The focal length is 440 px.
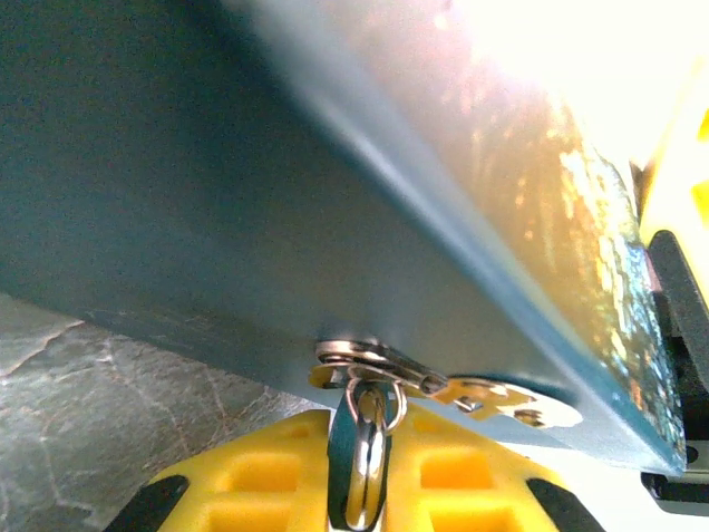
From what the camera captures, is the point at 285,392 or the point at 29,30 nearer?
the point at 29,30

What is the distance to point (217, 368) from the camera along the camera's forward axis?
0.307 ft

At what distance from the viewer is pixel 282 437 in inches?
3.03

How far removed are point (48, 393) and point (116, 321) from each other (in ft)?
0.049

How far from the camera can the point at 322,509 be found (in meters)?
0.060

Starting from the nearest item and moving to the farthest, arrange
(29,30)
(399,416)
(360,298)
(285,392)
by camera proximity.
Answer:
(29,30) < (360,298) < (399,416) < (285,392)

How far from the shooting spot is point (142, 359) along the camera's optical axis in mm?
82

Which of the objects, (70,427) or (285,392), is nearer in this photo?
(70,427)

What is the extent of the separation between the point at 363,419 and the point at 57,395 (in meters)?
0.051

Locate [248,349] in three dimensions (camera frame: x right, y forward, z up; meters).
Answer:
(-0.019, 0.079, -0.015)

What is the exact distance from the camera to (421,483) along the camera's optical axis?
0.064 m

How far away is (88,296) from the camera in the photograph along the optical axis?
0.215 ft

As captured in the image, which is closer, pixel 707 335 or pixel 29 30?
pixel 29 30

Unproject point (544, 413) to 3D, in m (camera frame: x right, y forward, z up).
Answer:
(0.033, 0.077, -0.026)

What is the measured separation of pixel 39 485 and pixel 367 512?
0.051m

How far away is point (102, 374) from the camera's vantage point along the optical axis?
77 mm

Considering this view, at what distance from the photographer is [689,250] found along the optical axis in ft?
0.293

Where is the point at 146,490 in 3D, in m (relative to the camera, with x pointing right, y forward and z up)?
(-0.029, 0.060, -0.031)

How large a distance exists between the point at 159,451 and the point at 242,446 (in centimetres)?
2.1

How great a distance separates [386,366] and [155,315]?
3.8 cm

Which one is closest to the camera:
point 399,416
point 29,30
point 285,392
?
point 29,30

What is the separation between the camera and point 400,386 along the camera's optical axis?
0.246 ft
